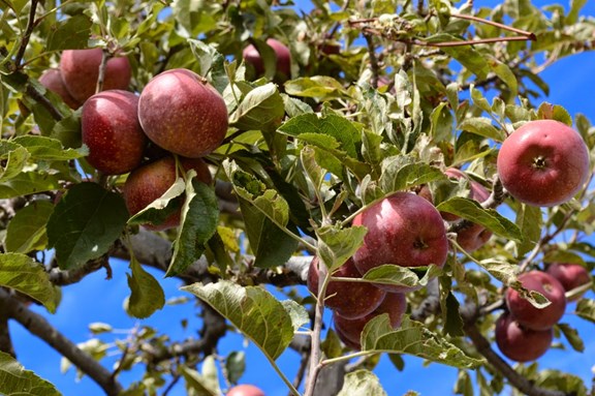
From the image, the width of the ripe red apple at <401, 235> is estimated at 7 centimetres.
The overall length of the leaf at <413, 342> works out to 9 centimetres.
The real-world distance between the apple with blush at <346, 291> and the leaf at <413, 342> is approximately 13 centimetres.
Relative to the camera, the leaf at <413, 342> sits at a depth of 86 centimetres.
